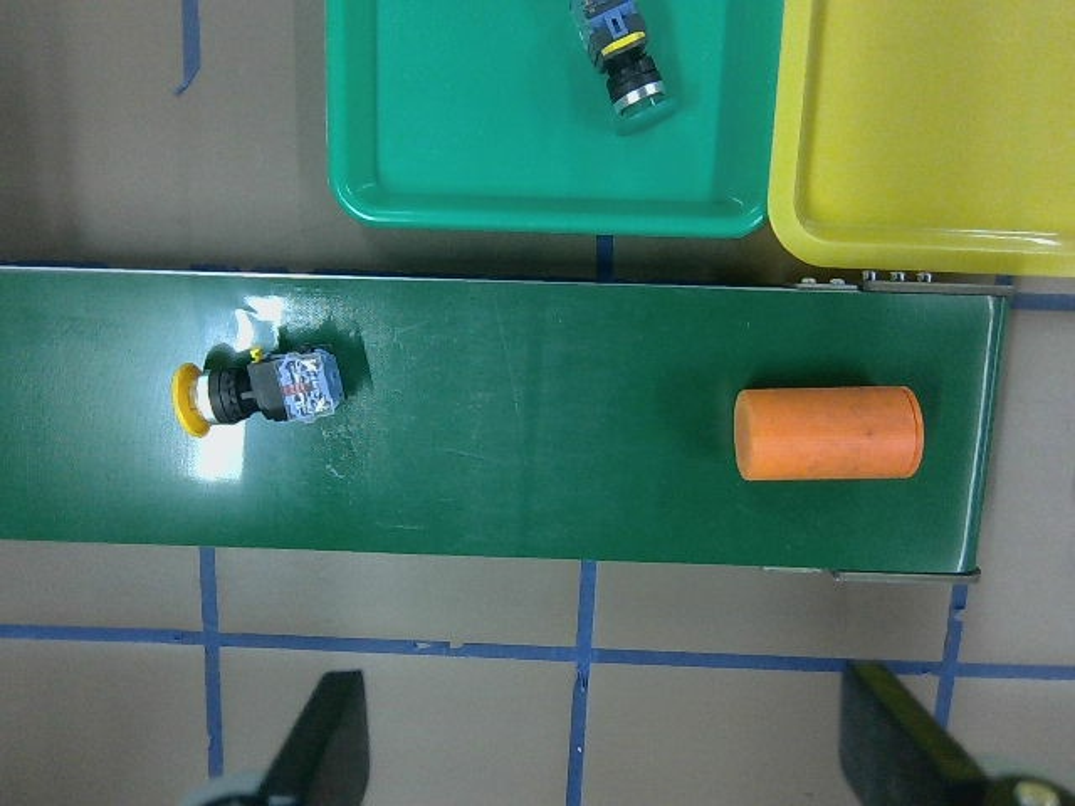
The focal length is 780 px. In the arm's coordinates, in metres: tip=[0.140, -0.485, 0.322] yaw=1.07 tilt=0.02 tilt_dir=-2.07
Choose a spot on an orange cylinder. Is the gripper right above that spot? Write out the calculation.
Orange cylinder: at (849, 432)
Where the gripper would land: (575, 457)
Offset right in the picture: about 0.133 m
Offset up in the picture: about 0.015 m
Picture right, in the arm's axes = (cos(yaw), sin(yaw)) = (cos(1.07), sin(1.07)) = (0.480, 0.877)
Picture up, in the arm's axes = (-sin(yaw), cos(yaw)) = (-0.877, 0.480)
Move = offset right * picture right + offset up * picture up = 0.133 * (0.480, 0.877) + 0.015 * (-0.877, 0.480) = (0.051, 0.124) m
Target = tip + move = (0.140, -0.485) + (0.051, 0.124) = (0.191, -0.361) m
Distance to move = sqrt(0.051^2 + 0.124^2) = 0.134 m
Lined up (within 0.02 m)? 0.134 >= 0.02, so no
